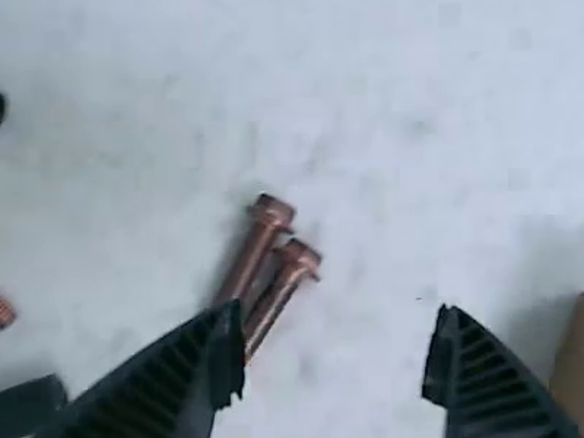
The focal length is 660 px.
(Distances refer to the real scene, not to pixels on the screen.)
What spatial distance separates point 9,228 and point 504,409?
7.80 inches

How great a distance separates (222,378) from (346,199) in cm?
14.2

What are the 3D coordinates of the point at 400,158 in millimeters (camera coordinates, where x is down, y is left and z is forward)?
(-24, -43, 260)

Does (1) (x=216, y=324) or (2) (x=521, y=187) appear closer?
(1) (x=216, y=324)

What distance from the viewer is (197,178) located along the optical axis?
0.824 ft

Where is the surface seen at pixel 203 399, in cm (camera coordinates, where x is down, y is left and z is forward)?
(3.1, 1.5, 11.3)

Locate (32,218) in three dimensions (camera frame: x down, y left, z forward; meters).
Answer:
(0.000, 0.096, 0.244)

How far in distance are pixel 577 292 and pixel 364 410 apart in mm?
95

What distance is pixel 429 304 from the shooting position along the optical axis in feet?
0.827

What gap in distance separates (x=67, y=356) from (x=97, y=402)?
0.150 m

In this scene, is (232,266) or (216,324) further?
(232,266)

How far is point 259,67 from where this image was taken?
260mm

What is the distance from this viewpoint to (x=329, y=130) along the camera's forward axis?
25.9 centimetres

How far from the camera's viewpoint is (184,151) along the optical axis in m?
0.252

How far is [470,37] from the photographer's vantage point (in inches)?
10.69

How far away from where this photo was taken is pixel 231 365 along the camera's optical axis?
0.411 ft

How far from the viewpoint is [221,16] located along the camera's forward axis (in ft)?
0.861

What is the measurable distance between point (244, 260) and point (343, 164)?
5.6cm

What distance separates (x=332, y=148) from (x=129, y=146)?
0.078 metres

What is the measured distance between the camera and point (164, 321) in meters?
0.241
